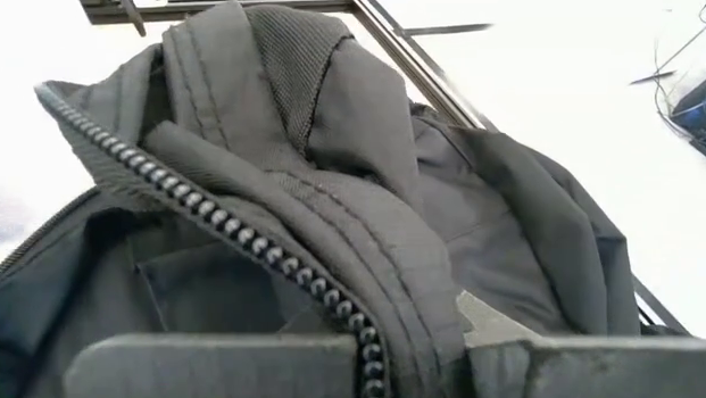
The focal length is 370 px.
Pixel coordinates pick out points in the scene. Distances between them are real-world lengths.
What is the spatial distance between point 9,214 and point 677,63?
407.7 centimetres

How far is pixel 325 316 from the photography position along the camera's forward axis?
64mm

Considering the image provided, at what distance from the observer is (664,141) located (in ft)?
7.414

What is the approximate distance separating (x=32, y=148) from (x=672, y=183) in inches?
104.00

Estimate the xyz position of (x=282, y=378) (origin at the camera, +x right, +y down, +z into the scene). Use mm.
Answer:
(-7, 17, 34)

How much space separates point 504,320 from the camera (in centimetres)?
6.4

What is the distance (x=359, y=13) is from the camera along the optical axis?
599 mm

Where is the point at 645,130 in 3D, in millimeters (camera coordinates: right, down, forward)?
(1810, -426, 2264)

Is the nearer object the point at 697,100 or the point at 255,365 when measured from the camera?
the point at 255,365

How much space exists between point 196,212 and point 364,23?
23.46 inches

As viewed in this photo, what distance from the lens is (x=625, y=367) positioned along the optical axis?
34mm

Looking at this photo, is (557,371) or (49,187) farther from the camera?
(49,187)

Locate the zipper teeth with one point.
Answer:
(358, 322)

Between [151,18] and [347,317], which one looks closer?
[347,317]

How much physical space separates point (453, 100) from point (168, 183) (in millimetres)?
492

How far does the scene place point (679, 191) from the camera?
1981 mm

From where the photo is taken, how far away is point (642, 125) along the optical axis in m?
2.297

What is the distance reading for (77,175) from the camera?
0.305 m
